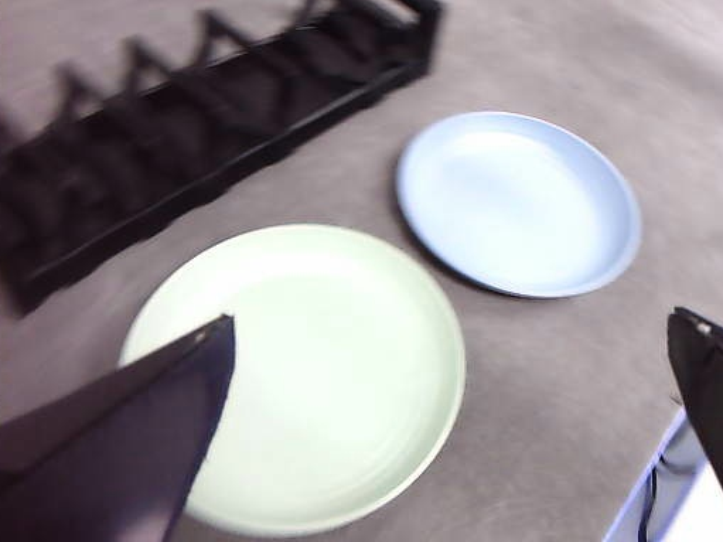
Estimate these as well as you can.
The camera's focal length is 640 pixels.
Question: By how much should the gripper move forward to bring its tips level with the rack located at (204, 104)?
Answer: 329 mm

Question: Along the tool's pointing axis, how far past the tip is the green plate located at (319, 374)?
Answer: 230 mm

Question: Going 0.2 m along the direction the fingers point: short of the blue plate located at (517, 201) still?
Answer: yes

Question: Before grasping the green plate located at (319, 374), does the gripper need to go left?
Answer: yes

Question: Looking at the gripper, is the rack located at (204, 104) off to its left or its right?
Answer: left

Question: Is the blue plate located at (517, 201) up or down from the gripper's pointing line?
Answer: down

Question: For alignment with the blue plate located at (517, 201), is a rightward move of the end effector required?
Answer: yes

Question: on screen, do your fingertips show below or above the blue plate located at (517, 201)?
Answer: below

